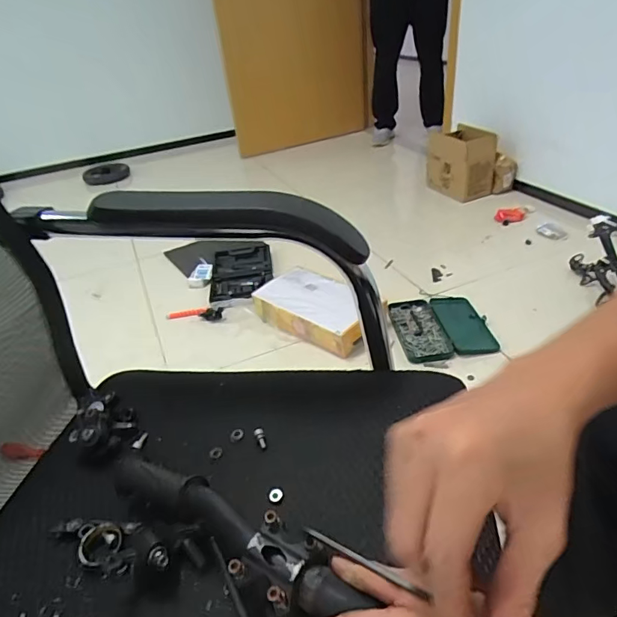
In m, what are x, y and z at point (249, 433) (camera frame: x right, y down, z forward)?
(-0.059, 0.124, 0.464)

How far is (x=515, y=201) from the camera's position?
1928 millimetres

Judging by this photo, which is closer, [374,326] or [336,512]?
[336,512]

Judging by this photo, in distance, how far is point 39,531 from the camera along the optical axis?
0.412 meters

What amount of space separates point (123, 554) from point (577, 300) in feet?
4.504

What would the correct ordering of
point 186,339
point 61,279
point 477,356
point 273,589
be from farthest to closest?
point 61,279, point 186,339, point 477,356, point 273,589

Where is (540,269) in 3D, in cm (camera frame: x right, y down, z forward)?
(74.5, -12.5, 150.7)

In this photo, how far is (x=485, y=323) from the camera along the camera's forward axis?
1.305 m

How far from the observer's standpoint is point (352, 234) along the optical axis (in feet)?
1.482

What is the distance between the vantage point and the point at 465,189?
6.569 ft

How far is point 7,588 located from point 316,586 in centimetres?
27.3

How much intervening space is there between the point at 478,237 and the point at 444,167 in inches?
17.46

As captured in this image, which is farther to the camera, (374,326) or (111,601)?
(374,326)

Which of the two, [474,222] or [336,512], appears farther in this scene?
[474,222]

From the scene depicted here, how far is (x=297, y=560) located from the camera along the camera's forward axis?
27.3cm

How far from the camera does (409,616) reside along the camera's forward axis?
0.226m

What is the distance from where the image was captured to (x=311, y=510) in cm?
39.4

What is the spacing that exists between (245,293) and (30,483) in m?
1.081

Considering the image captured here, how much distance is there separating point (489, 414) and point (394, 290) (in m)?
1.217

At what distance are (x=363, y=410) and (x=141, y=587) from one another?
241mm

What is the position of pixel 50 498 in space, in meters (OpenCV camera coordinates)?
(-0.242, 0.178, 0.440)

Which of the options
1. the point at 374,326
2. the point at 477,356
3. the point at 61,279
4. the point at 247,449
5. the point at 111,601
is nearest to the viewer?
the point at 111,601

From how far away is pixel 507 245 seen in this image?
1673 millimetres
